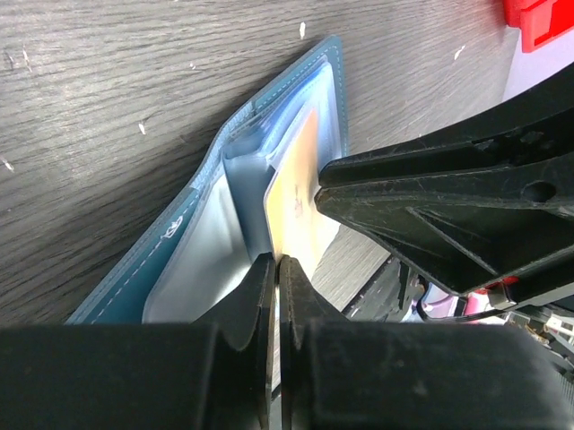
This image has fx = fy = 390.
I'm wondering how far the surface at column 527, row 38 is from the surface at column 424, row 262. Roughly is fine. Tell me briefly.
Just about 0.37 metres.
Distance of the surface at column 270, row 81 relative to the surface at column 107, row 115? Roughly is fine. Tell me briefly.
Straight line: 0.07 metres.
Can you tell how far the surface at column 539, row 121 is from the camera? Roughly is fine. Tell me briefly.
Roughly 0.14 metres.
